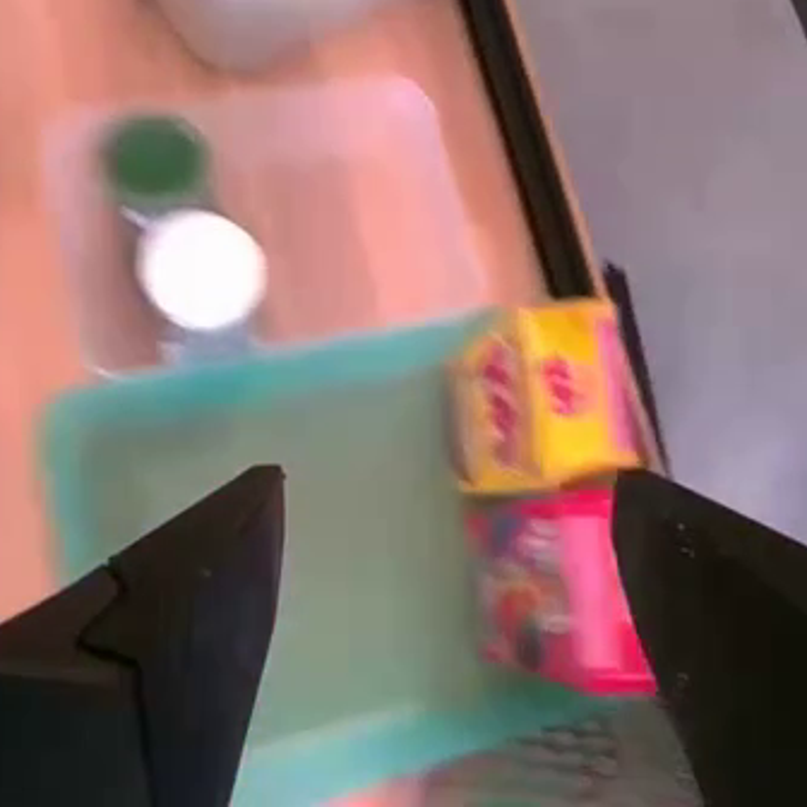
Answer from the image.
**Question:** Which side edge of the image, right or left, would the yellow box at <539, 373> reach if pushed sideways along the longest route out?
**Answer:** left

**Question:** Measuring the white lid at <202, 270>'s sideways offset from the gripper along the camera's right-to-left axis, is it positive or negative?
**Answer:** positive

